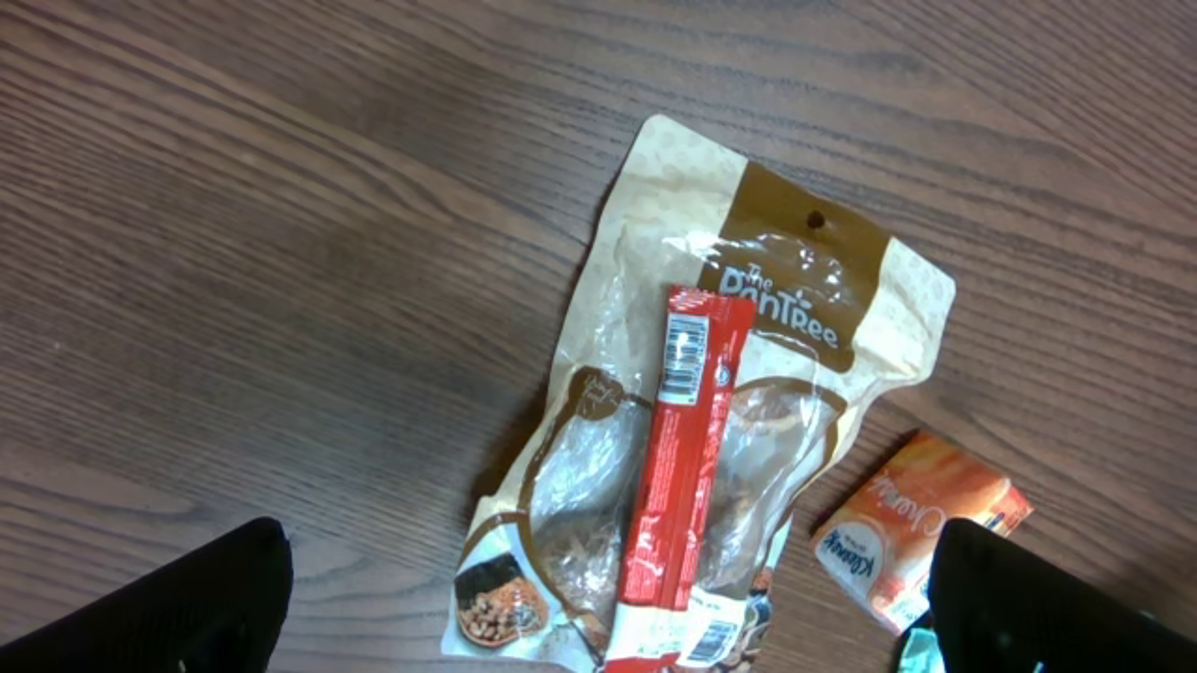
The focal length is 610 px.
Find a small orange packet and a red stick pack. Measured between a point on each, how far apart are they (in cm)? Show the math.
Small orange packet: at (917, 524), depth ≈ 24.3 cm
Red stick pack: at (683, 449), depth ≈ 22.7 cm
Gap across the image ≈ 10.2 cm
Depth gap = 24.3 − 22.7 = 1.6 cm
Total distance = √(gap across the image² + depth gap²) = √(10.2² + 1.6²) = 10.3 cm
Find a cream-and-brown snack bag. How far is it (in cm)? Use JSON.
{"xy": [749, 374], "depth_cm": 23.3}
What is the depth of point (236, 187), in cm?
22.1
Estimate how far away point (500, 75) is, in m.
0.225
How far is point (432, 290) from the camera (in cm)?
23.8
